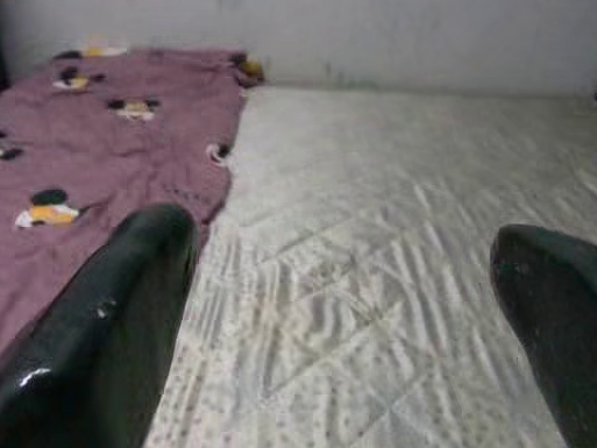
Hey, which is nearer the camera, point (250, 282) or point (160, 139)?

point (250, 282)

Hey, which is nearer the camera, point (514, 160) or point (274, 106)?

point (514, 160)

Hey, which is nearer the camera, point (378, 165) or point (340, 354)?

point (340, 354)

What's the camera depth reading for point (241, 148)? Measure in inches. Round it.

42

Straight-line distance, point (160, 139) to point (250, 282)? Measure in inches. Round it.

20

